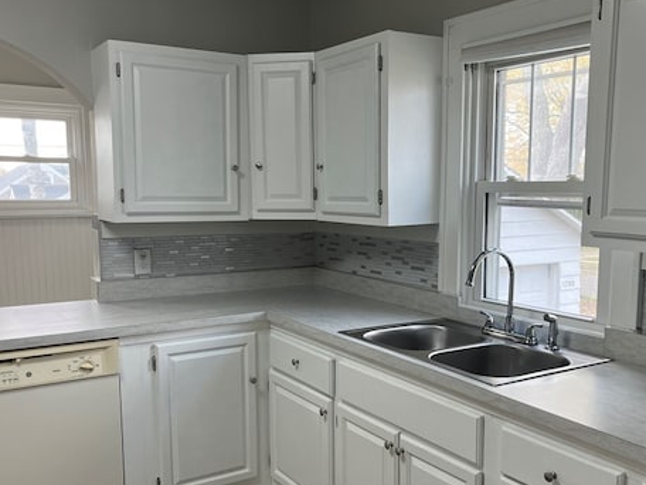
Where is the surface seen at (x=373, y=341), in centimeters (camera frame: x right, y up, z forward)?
(19, -37, 248)

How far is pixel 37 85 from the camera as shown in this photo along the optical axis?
4.74 metres

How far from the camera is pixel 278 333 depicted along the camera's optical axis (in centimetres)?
288

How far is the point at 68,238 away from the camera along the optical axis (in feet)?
15.9

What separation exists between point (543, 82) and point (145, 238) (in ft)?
6.34

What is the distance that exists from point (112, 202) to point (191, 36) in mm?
975

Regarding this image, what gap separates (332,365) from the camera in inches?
98.4

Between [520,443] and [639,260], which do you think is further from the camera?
[639,260]

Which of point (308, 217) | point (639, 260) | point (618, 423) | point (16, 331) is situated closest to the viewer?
point (618, 423)

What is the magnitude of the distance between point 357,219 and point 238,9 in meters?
1.39

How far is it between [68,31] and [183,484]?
2.06 meters

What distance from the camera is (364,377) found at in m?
2.32

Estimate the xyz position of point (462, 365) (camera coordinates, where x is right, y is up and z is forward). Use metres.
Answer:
(0.49, -0.43, 2.33)

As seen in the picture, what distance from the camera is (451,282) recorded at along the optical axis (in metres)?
2.80

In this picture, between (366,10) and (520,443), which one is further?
(366,10)

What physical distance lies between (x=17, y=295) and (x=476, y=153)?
3.46 meters

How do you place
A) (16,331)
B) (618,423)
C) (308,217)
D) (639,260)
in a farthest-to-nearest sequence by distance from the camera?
(308,217), (16,331), (639,260), (618,423)

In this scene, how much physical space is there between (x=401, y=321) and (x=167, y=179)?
122cm

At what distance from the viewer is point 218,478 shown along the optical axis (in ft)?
9.47

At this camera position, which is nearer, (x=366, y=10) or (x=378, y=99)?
(x=378, y=99)

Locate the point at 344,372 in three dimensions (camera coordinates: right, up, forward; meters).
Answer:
(0.08, -0.48, 2.43)

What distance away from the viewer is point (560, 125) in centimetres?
242

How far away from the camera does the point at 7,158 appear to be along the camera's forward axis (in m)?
4.68
